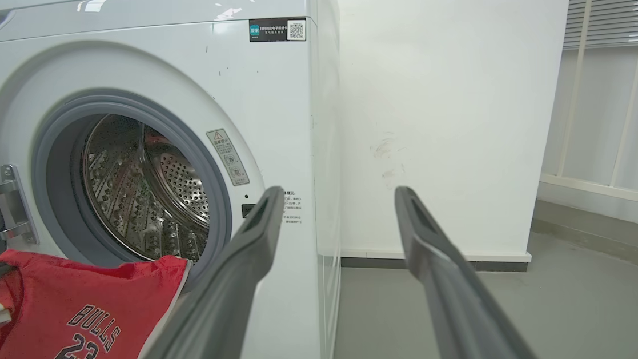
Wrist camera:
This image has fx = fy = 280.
Q: Out of the spot at (322, 178) and the jersey at pixel (68, 325), which one is the farther away? Reply in plain English.
A: Farther: the spot at (322, 178)
Q: Pick the farther one: the spot at (173, 26) or the spot at (384, 117). Reply in plain English.
A: The spot at (384, 117), I'd say.
Q: what depth is the spot at (48, 195) at
Use inches. Reply in plain English.
A: It's about 18.4 inches away.
Q: Estimate the distance that separates the spot at (48, 195) and the jersey at pixel (68, 325). Use inches. Reply in plain English.
A: Looks like 11.0 inches.
Q: which is deeper the spot at (324, 357) or the spot at (120, 193)
Reply in plain English.
A: It would be the spot at (120, 193).
Q: Estimate how far from the lens the spot at (244, 30) is. Use inches. Reply in plain English.
A: Maybe 13.0 inches.
